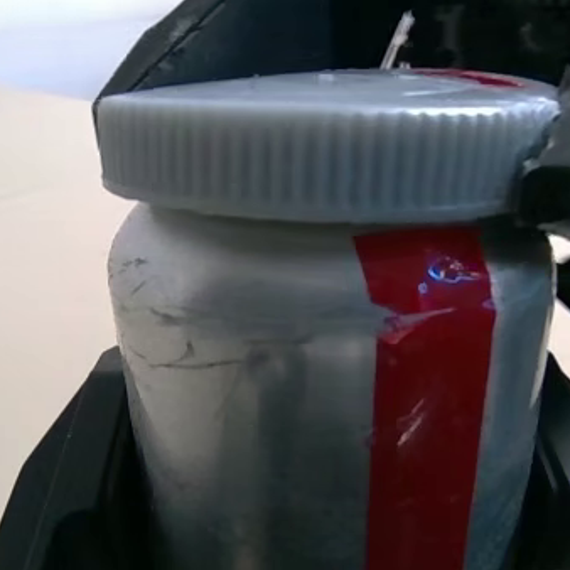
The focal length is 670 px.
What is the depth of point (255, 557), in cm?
8.0
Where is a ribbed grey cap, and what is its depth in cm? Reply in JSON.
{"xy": [356, 147], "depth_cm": 6.2}
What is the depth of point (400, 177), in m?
0.063
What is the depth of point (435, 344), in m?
0.068
